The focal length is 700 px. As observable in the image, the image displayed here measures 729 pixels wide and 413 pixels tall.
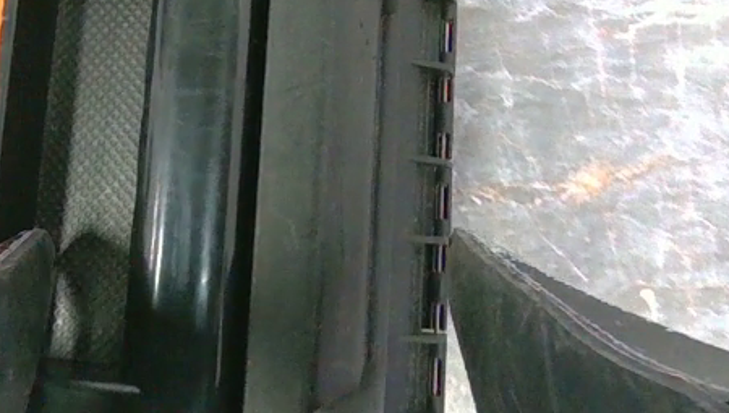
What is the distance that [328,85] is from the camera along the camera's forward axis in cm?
13.5

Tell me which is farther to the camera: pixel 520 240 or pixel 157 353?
pixel 520 240

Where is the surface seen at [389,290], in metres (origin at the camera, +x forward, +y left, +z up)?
(0.164, -0.005, -0.019)

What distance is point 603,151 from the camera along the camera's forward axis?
0.341m

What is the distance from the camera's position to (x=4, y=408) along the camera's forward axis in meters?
0.114

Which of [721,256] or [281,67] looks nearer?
[281,67]

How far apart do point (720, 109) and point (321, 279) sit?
0.274 m

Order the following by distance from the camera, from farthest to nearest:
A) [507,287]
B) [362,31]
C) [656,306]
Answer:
[656,306]
[362,31]
[507,287]

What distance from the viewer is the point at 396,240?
0.168 meters

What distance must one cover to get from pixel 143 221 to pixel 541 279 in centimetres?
7.3

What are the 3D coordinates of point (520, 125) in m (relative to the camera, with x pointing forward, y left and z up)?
(0.343, -0.072, 0.039)

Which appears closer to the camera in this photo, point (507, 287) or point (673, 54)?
point (507, 287)

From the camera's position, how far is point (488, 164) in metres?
0.342

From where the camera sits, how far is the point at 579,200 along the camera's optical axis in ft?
1.114

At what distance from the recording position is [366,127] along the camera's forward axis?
149 millimetres

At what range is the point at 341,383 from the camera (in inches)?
5.50

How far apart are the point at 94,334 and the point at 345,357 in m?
0.050

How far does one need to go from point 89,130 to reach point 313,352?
65 mm

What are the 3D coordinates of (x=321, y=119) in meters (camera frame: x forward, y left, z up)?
(0.135, 0.009, 0.017)

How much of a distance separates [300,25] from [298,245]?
0.043m

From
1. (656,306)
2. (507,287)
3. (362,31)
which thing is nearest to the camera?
(507,287)

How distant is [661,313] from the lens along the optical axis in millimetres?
335

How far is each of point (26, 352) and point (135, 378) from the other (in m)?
0.021
